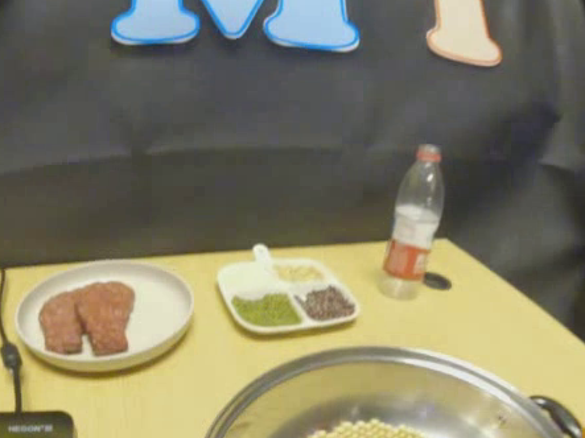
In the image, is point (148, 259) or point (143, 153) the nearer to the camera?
point (143, 153)

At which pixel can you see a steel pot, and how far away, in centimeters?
[406, 383], 34.6 centimeters

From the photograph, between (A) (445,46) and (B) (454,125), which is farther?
(B) (454,125)

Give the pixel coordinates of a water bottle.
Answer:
(412, 222)

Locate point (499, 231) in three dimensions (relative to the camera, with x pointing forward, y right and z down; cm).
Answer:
(93.9, 50.7, 1.2)

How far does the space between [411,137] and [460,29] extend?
284 millimetres

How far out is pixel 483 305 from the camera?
2.032ft

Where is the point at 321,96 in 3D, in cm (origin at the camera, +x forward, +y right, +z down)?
(66.7, 5.5, -22.6)

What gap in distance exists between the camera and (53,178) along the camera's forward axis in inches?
21.64

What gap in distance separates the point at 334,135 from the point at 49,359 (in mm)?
572

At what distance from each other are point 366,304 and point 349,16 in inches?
20.38

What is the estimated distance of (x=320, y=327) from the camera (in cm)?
51.9

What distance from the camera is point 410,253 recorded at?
597mm

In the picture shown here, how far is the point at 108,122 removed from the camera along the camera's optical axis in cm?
55.8

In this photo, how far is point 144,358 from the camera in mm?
396

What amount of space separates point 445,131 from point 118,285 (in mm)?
666

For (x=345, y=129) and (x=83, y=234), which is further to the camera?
(x=345, y=129)

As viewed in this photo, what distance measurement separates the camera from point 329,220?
30.25 inches

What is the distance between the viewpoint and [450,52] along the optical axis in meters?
0.715
